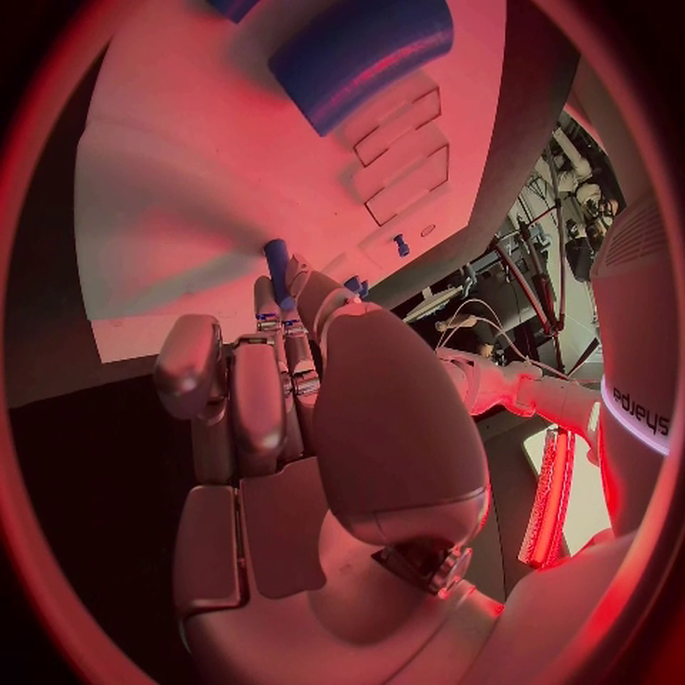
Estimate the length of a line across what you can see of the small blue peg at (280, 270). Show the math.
Real size ≈ 4.5 cm
Opposite edges: (273, 240), (289, 309)
Size in pixels = √((289 - 273)² + (309 - 240)²) = 71 px
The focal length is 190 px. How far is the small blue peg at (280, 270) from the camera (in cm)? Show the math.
Distance = focal length · real size / size in pixels = 190 · 4.5 / 71 = 12.0 cm
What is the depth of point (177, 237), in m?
0.09
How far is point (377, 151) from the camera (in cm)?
8.9
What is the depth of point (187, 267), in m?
0.11
